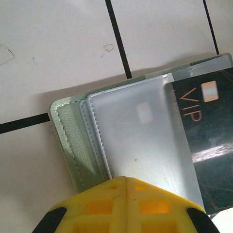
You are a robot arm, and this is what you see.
| the dark credit card at pixel (219, 145) alignment move from the gripper's centerline | right by 5.6 cm / up by 0.8 cm |
| the grey-green cover at pixel (70, 140) L/R of the gripper | left |
| vertical error from the gripper axis to the grey-green cover at pixel (70, 140), wrist view | up by 2.3 cm |
| remaining gripper advance to the dark credit card at pixel (219, 145) | 2.4 cm |
